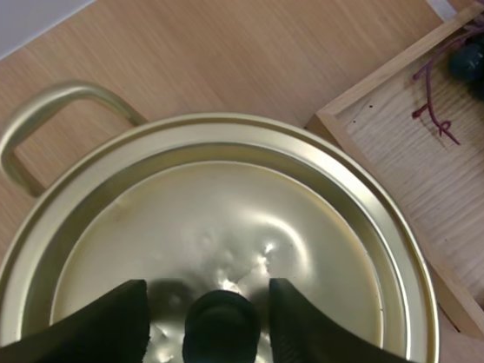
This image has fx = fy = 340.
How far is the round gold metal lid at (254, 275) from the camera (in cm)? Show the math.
Physical size ~ 16.4 cm
Endpoints: (38, 203), (437, 337)
Size in the image = sqrt((437 - 38)**2 + (337 - 203)**2) = 421 px
Depth = focal length * physical size / size in the image = 340 * 16.4 / 421 = 13.2 cm
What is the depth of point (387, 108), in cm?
21.1
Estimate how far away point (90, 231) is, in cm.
13.7
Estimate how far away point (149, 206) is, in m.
0.139
